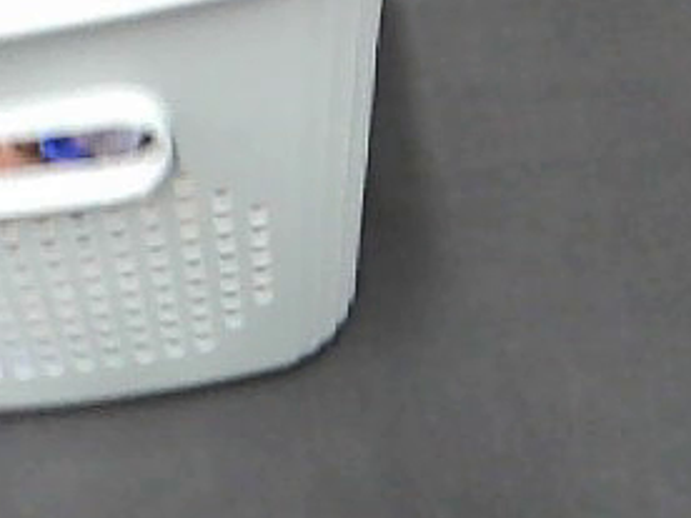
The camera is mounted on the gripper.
By my estimate, the point at (x=459, y=101) is 52.3 cm from the camera.
For the point at (x=83, y=309) versus the point at (x=564, y=349), the deeper object is the point at (x=564, y=349).
The actual distance between the point at (x=634, y=66) and the point at (x=564, y=349) is close to 14.9 cm.
The range from the camera to the point at (x=123, y=319) is 38.2 cm.
Between the point at (x=106, y=496) and the point at (x=634, y=66), the greater distance from the camera belongs to the point at (x=634, y=66).
The z-distance from the camera to the point at (x=542, y=474) is 41.8 cm.
